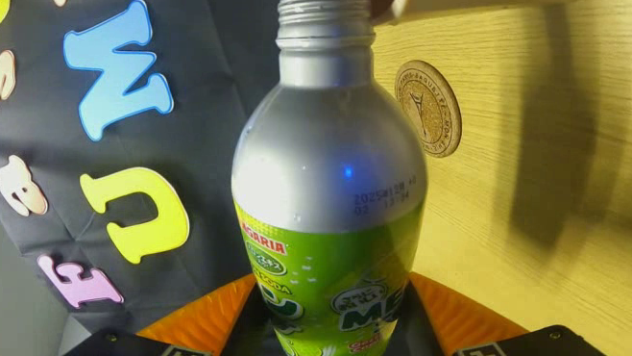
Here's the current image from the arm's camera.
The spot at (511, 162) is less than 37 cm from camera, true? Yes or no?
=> Yes
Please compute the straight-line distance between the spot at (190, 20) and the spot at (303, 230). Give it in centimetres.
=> 77 cm
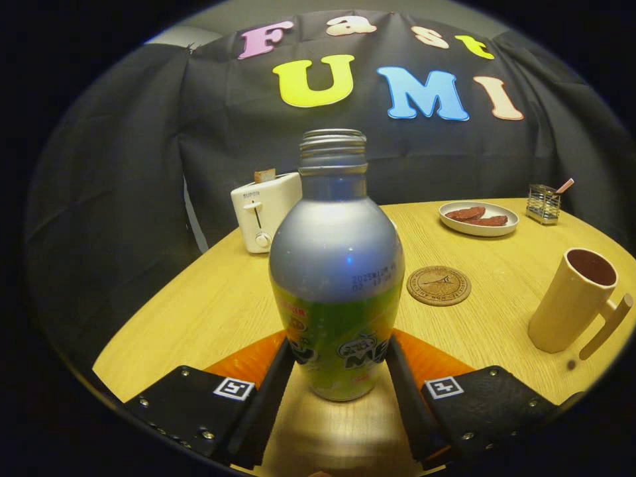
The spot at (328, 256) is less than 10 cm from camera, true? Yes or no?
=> Yes
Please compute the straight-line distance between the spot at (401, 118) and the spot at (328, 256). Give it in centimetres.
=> 79 cm
